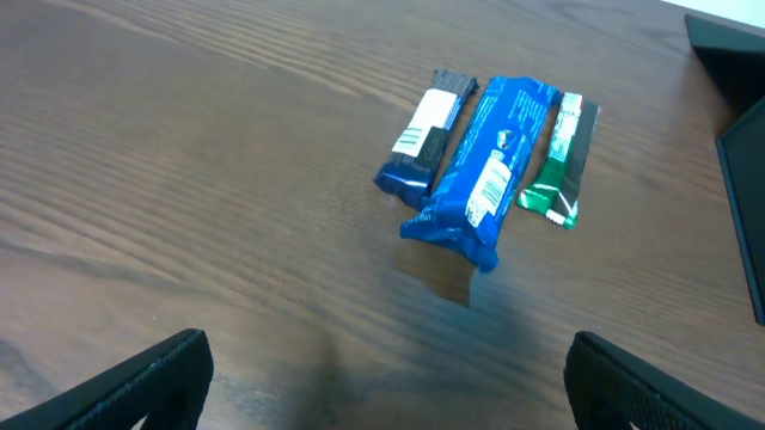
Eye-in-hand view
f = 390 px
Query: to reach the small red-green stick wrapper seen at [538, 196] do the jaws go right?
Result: yes
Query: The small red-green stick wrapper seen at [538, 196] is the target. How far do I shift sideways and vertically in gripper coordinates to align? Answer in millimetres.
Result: In the gripper's own frame, pointing the fingers straight at the small red-green stick wrapper seen at [538, 196] calls for a shift of 100 millimetres to the right and 28 millimetres down.
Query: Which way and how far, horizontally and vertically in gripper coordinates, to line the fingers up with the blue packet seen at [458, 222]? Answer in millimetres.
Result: Aligning the claw with the blue packet seen at [458, 222] in the gripper's frame takes 39 millimetres to the right and 22 millimetres down.
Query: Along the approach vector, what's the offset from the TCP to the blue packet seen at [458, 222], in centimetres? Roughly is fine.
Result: I'd say 11 centimetres.
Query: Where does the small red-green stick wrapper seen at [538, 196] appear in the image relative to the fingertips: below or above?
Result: In the image, the small red-green stick wrapper seen at [538, 196] is above the fingertips.
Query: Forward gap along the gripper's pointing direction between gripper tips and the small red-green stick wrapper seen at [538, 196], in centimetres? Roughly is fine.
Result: The small red-green stick wrapper seen at [538, 196] is 16 centimetres ahead.
